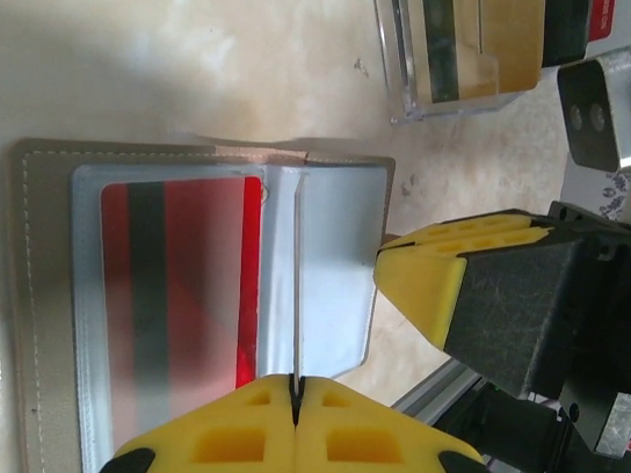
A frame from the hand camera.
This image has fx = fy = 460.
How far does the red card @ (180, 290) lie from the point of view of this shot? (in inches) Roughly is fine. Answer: About 5 in
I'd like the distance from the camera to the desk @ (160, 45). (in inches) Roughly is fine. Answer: About 5 in
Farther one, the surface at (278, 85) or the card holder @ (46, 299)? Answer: The surface at (278, 85)
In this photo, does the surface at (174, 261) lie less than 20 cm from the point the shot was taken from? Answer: Yes
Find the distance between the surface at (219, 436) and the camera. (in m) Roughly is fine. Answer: About 0.07 m
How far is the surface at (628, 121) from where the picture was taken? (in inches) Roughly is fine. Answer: About 6 in
